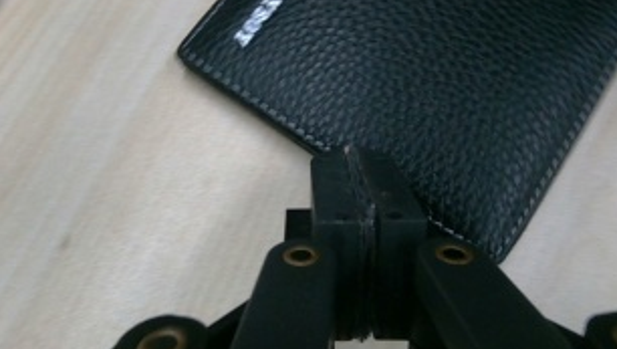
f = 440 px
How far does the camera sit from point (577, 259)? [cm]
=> 11.8 centimeters
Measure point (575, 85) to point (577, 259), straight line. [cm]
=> 4.7 centimeters
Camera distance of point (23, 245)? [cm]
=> 11.2 centimeters
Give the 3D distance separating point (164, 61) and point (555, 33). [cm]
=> 11.2 centimeters
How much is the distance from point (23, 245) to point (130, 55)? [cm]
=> 5.8 centimeters
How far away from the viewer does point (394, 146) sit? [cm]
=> 11.2 centimeters
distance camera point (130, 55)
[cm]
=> 12.5 centimeters
